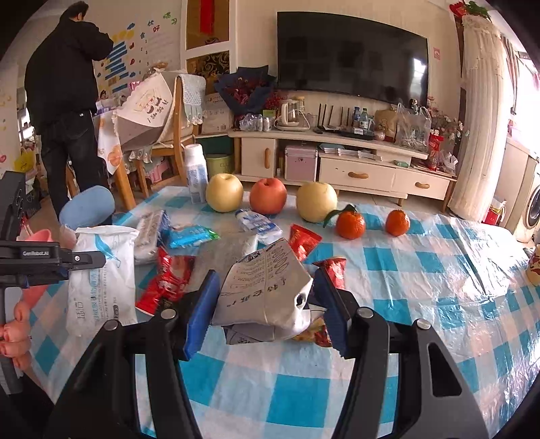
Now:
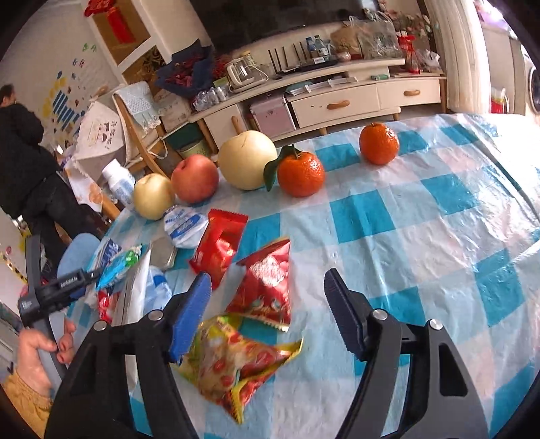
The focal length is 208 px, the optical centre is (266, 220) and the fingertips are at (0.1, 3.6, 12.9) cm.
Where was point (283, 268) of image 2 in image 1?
[343, 273]
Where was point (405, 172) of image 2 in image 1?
[407, 244]
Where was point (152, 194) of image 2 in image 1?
[231, 191]
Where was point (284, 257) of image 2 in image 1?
[343, 267]
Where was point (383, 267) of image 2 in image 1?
[390, 287]
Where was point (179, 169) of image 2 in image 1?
[262, 184]
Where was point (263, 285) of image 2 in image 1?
[336, 277]
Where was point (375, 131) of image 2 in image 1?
[399, 215]
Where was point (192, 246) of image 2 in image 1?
[267, 243]
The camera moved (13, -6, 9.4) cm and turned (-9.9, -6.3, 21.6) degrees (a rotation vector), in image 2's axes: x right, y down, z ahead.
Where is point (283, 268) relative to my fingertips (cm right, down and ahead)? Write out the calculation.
In image 1: (343, 273)
Lens distortion: too large to triangulate
Depth by eye ≈ 16.1 cm
Right of the camera = (x - centre x) × depth / focal length = (283 - 266) × 16.1 / 208 = 1.3 cm
Down from the camera = (y - centre y) × depth / focal length = (268 - 220) × 16.1 / 208 = 3.7 cm
Offset = (right, down, depth) - fingertips = (1.3, 3.7, 16.1) - (0.1, 3.6, 12.9) = (1.2, 0.1, 3.2) cm
Would the fingertips close on that exact spot? no
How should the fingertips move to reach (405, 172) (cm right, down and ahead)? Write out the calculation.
In image 1: (407, 244)
Lens distortion: too large to triangulate
Depth by eye ≈ 19.6 cm
Right of the camera ≈ 16.1 cm
Down from the camera ≈ -5.6 cm
Offset = (right, down, depth) - fingertips = (16.1, -5.6, 19.6) - (0.1, 3.6, 12.9) = (16.0, -9.2, 6.7) cm
Would the fingertips close on that exact spot? no
